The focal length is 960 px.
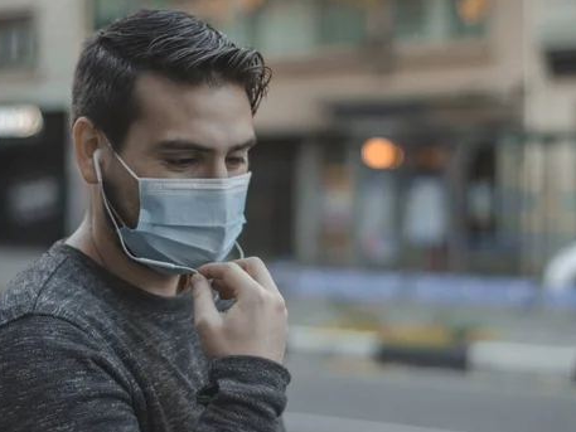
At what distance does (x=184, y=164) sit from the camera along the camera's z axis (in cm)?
137

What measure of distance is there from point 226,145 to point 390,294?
13.2 meters

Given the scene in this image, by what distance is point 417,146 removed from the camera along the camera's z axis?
54.9 ft

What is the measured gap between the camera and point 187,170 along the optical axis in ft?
4.51

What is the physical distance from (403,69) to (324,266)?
12.6 feet

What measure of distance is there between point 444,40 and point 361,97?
5.99 feet

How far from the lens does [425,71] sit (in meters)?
17.2

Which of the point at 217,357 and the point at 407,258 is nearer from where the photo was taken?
the point at 217,357

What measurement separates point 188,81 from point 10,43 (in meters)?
21.4

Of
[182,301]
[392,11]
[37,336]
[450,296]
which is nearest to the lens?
[37,336]

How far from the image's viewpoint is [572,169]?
1500 centimetres

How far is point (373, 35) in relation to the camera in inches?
691

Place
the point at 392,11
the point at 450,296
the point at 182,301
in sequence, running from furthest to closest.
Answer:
the point at 392,11 > the point at 450,296 > the point at 182,301

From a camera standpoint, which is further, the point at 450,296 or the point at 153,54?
the point at 450,296

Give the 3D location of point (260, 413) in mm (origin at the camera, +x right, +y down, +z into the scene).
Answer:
(-34, 242, 1180)

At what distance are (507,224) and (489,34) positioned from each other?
338 centimetres

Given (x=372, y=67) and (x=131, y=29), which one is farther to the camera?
(x=372, y=67)

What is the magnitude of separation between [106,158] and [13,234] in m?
22.0

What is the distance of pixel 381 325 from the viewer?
11.2m

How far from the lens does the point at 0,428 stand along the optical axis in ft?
3.78

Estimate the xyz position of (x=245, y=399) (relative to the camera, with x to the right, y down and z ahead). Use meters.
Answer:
(-0.05, 0.22, 1.17)

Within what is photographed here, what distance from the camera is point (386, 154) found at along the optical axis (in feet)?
55.5

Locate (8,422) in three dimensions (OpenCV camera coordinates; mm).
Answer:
(-336, 248, 1149)
